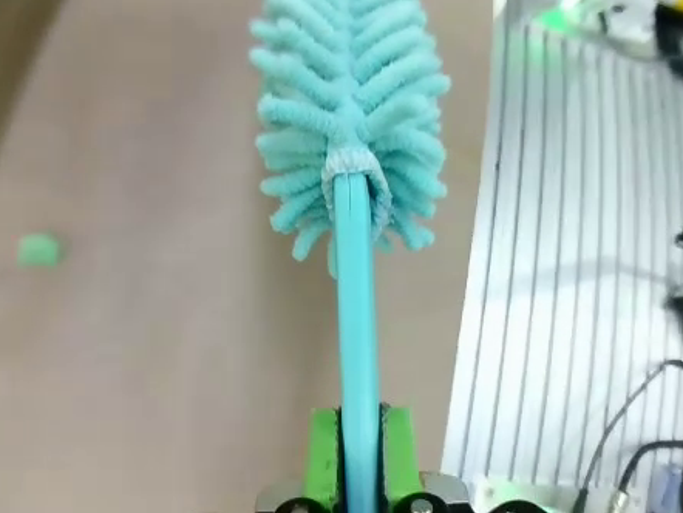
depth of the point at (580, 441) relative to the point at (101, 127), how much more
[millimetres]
153 mm

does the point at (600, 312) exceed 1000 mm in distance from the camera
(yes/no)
no

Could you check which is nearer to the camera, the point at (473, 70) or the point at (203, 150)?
the point at (203, 150)

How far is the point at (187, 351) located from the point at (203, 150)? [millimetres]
161 mm

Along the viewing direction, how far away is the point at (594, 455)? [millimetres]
581 mm

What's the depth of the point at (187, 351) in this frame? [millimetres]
402 mm

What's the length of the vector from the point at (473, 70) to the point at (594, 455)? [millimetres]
447 mm

